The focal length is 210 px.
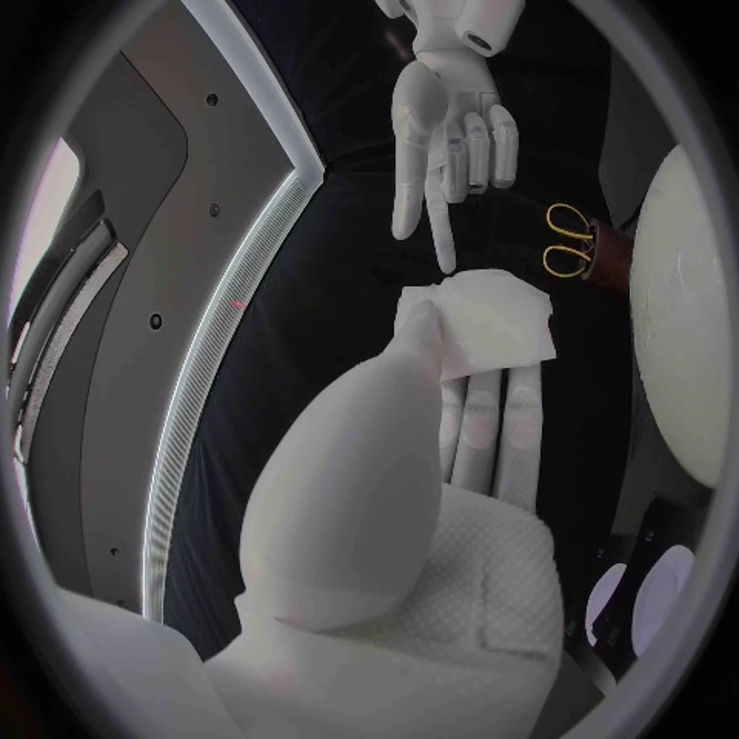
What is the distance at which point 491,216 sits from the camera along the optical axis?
665 mm

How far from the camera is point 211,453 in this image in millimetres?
895

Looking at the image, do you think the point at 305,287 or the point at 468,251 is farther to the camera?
the point at 305,287

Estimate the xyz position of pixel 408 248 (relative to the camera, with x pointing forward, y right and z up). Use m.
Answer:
(0.770, 0.148, 0.388)

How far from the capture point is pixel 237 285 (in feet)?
3.43

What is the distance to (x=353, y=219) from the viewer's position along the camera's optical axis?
95.7cm

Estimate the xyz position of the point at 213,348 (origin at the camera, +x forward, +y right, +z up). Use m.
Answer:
(1.020, -0.928, 0.105)

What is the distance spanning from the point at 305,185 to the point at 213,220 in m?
0.63

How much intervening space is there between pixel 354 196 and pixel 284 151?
56.0 cm

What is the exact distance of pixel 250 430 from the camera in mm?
822

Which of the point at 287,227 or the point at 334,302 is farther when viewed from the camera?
the point at 287,227

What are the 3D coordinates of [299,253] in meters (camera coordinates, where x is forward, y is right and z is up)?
(1.050, -0.397, 0.521)

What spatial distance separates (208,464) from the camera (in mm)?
883

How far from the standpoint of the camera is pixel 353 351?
734 millimetres

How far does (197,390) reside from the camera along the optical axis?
3.252ft

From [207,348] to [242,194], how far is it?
74.8cm

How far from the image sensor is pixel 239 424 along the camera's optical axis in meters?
0.86

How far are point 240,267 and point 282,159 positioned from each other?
613 mm

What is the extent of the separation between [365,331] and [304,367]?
271 millimetres

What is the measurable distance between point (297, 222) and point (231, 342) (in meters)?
0.73

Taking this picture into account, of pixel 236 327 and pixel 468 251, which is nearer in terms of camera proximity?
pixel 468 251
